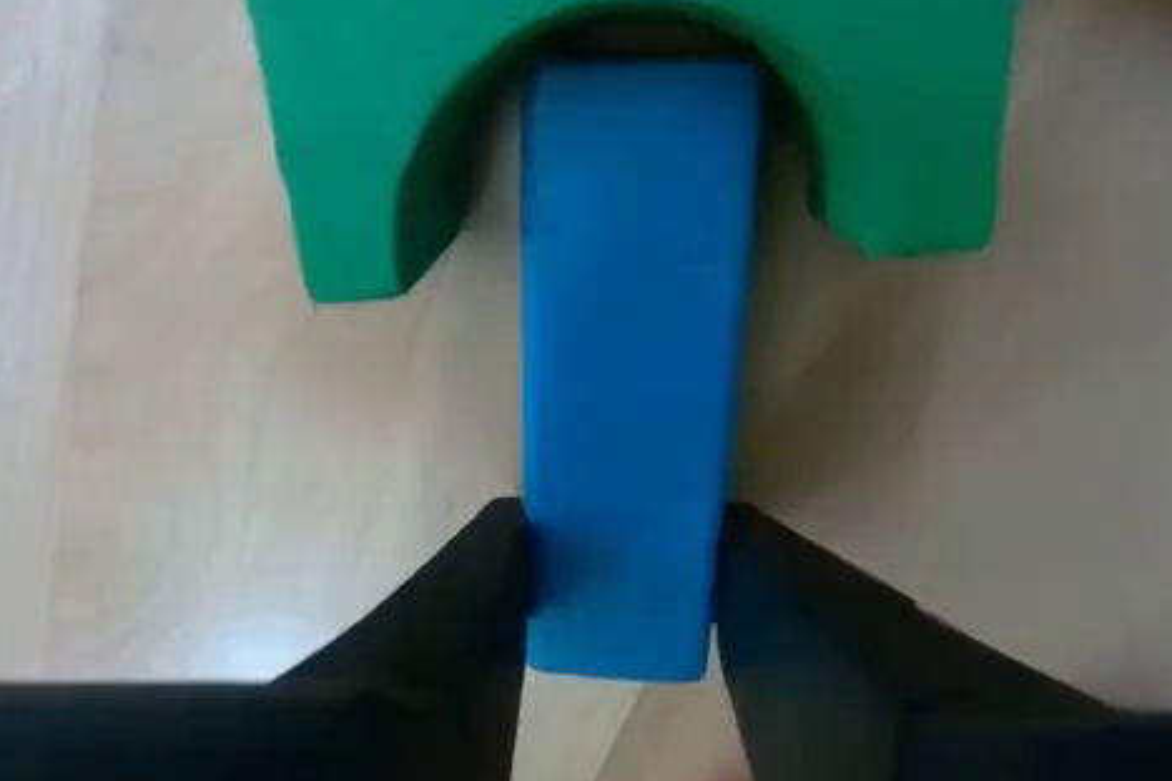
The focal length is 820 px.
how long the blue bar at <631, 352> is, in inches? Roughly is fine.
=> Estimated 3 in.
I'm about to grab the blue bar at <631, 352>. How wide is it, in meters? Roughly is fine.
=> 0.02 m wide.
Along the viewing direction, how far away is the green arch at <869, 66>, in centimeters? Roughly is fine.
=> 7 cm, roughly.
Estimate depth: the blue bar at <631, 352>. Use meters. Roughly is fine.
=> It's roughly 0.09 m from the lens.
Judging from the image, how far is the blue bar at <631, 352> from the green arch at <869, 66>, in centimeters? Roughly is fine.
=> roughly 4 cm
